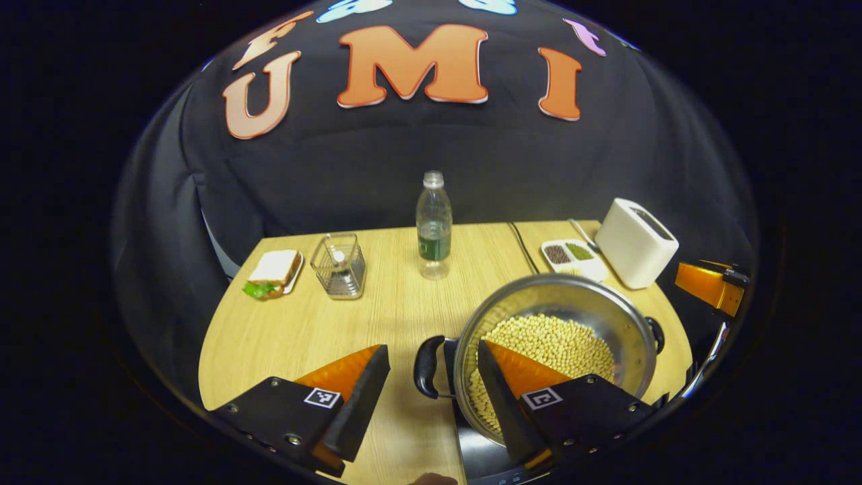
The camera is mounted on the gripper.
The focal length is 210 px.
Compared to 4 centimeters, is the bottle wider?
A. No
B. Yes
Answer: B. Yes
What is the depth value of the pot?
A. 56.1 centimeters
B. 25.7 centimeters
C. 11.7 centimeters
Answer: B. 25.7 centimeters
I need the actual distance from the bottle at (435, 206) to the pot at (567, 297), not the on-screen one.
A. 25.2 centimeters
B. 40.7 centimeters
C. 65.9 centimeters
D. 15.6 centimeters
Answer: A. 25.2 centimeters
